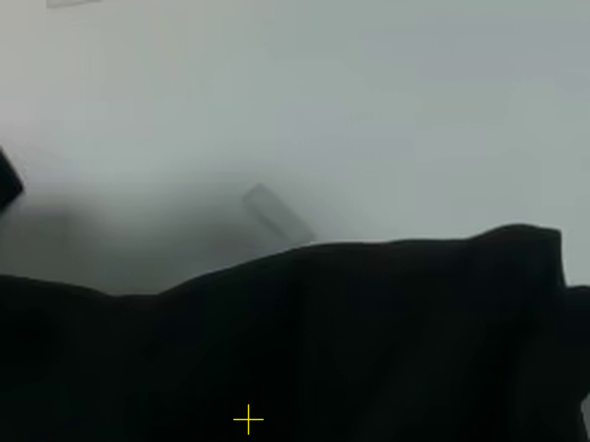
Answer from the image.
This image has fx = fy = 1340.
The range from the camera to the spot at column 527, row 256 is 41.4 centimeters.
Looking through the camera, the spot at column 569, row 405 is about 39.3 centimeters away.
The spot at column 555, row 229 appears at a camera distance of 47.6 centimeters.
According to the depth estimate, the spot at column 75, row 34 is 55.6 centimeters from the camera.
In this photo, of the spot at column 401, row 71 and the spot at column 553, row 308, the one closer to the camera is the spot at column 553, row 308.
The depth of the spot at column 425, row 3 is 56.1 centimeters.
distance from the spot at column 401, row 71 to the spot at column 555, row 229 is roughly 10.0 centimeters
